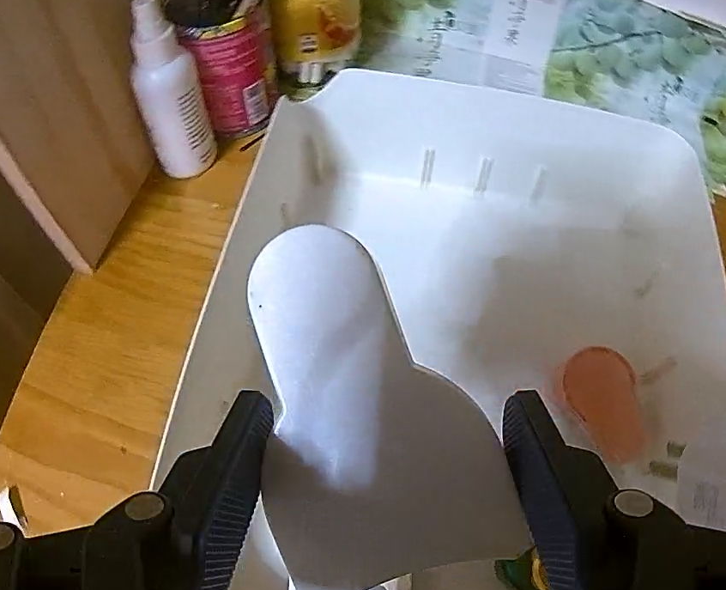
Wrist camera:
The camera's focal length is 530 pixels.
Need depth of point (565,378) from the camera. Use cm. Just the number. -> 26.4
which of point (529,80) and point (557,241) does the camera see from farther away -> point (529,80)
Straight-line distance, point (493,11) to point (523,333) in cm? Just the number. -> 26.7
